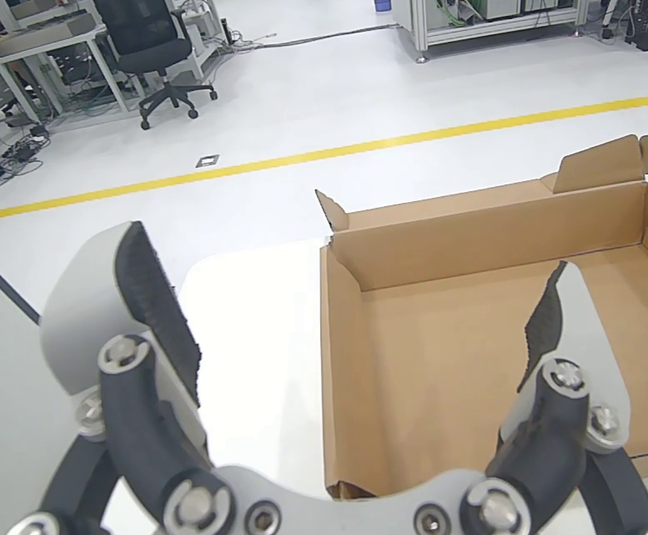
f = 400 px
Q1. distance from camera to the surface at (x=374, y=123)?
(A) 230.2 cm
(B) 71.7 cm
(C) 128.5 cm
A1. (A)

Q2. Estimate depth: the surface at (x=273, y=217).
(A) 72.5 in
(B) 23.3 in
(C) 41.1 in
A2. (A)

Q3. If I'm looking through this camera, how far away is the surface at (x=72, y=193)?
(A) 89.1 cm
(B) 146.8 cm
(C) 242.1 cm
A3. (C)

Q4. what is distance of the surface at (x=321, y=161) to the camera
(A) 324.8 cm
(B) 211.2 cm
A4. (B)

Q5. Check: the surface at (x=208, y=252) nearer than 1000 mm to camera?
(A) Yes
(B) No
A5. (B)

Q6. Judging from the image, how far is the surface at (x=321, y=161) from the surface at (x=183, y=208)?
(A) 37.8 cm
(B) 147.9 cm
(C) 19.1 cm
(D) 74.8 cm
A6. (D)

